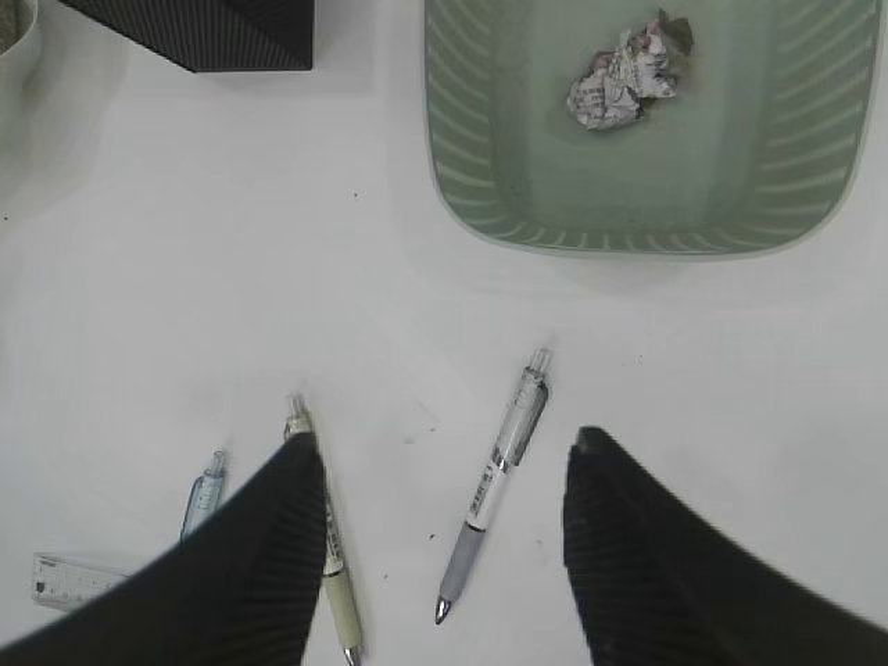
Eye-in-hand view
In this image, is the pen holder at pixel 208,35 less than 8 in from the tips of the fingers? No.
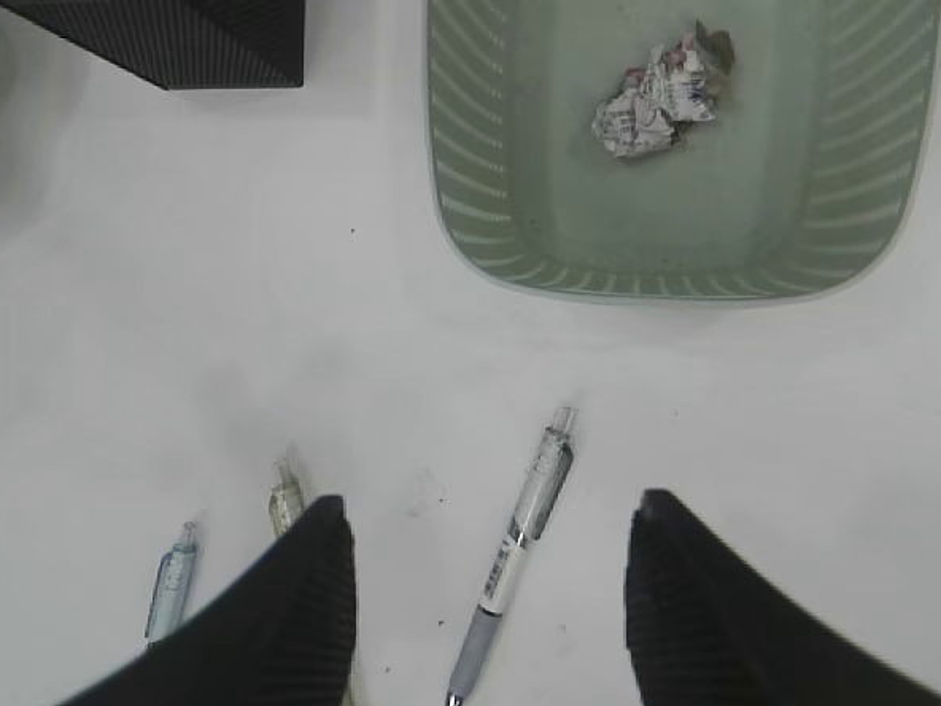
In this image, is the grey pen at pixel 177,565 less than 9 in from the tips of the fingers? No.
